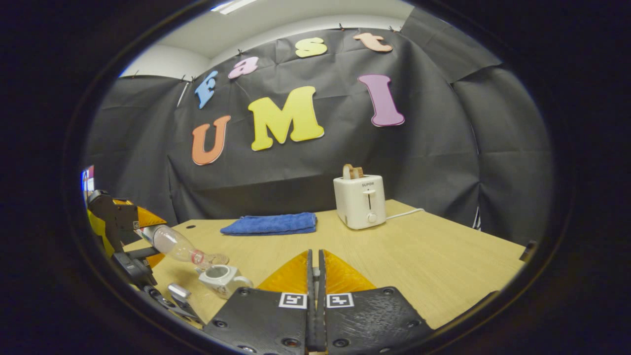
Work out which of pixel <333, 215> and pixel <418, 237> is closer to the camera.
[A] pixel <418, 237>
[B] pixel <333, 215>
[A]
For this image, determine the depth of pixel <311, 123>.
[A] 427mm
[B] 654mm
[B]
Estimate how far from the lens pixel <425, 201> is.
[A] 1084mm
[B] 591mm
[B]
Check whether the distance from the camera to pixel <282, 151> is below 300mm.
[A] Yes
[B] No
[B]
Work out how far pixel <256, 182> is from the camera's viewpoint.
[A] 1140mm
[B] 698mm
[B]
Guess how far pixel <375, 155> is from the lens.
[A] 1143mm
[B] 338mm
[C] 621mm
[C]
